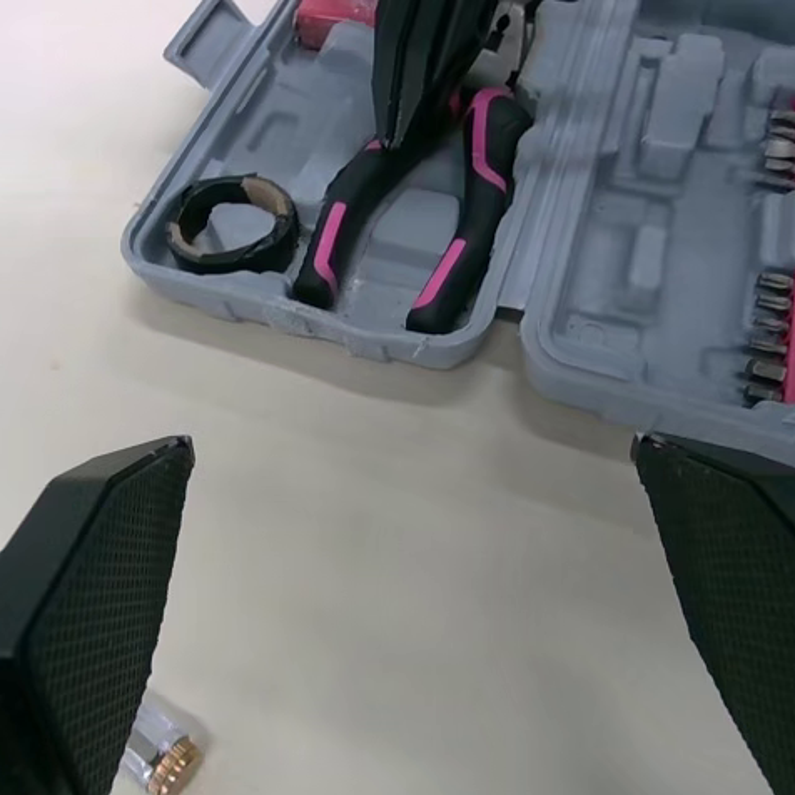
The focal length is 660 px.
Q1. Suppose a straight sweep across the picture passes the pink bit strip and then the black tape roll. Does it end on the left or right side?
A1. Left.

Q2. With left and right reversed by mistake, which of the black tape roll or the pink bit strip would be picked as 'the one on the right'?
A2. The black tape roll.

